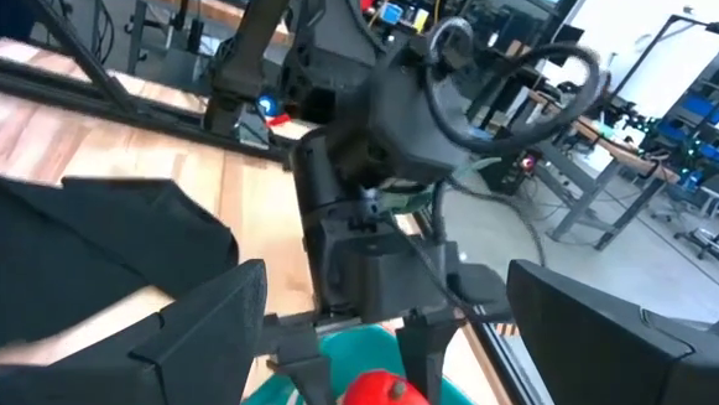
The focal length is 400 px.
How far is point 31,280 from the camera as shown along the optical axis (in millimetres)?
339

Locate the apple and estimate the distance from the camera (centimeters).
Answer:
[386, 401], 23.3 centimeters

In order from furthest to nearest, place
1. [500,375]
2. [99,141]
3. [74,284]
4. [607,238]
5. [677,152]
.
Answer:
[607,238]
[677,152]
[99,141]
[500,375]
[74,284]

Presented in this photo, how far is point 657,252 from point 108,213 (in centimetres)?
466.9

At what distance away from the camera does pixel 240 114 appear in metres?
0.685

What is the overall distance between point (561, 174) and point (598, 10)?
1.959m

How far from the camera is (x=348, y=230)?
0.246 metres

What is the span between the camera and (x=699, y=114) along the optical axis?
381.3 cm

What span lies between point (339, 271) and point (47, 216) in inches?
12.93

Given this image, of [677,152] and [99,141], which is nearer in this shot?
[99,141]

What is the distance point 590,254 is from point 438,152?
11.365 feet

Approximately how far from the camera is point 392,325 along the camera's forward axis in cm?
39.5

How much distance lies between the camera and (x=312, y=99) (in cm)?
27.4

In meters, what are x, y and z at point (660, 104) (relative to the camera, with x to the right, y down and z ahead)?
(2.867, -0.931, 3.810)

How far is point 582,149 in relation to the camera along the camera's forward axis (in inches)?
134.39

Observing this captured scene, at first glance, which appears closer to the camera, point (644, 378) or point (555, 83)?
point (644, 378)

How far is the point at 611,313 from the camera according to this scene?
0.245 feet

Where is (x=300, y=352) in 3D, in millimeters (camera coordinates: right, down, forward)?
(-32, 81, 217)
